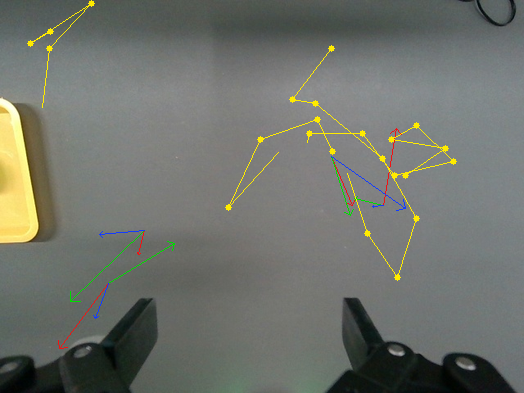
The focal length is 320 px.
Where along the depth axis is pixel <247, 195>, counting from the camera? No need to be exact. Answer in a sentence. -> The image puts pixel <247, 195> at a depth of 606 mm.
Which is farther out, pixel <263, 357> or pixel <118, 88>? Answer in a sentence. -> Ranking pixel <263, 357> and pixel <118, 88> by depth, the farther comes out as pixel <263, 357>.
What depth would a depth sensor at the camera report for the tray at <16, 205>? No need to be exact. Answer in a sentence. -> The image puts the tray at <16, 205> at a depth of 615 mm.
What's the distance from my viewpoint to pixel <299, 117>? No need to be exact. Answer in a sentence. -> The depth of pixel <299, 117> is 577 mm.
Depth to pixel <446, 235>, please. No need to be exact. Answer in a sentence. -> From where the picture was taken, pixel <446, 235> is about 614 mm away.
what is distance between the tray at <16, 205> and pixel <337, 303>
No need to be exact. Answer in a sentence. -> Going straight from the tray at <16, 205> to pixel <337, 303> covers 667 mm.
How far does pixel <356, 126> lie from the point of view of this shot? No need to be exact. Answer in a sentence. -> Pixel <356, 126> appears at a camera distance of 578 mm.
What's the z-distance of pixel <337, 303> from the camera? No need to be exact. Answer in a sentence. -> The image puts pixel <337, 303> at a depth of 645 mm.
